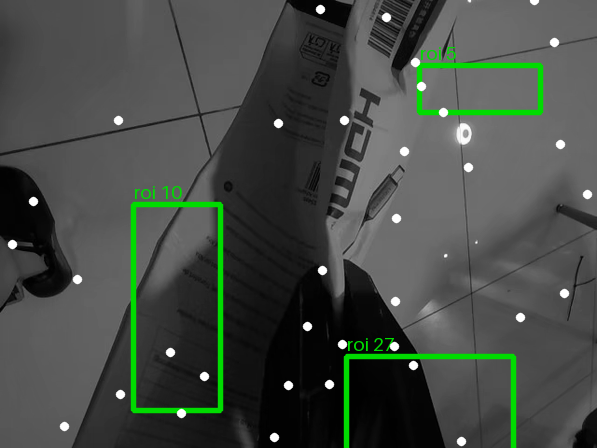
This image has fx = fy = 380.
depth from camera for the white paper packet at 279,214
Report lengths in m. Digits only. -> 0.120
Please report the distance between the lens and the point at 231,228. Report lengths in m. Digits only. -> 0.114
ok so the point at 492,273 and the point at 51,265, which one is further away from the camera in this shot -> point at 492,273
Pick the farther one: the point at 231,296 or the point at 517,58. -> point at 517,58
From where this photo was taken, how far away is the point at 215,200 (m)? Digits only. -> 0.114
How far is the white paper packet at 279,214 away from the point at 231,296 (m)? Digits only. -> 0.029
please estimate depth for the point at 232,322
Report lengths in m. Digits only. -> 0.110
